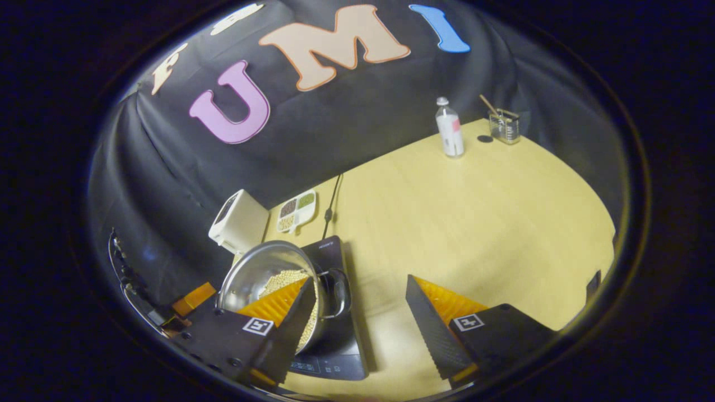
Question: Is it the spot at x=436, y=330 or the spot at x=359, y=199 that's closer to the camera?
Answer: The spot at x=436, y=330.

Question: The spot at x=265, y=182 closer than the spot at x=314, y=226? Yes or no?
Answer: No.

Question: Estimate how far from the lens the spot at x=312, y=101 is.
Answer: 430 mm.

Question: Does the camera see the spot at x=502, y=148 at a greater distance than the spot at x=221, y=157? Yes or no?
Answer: No.

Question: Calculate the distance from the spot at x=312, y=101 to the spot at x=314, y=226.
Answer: 406 mm.

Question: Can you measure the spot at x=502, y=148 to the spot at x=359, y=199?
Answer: 484 mm.

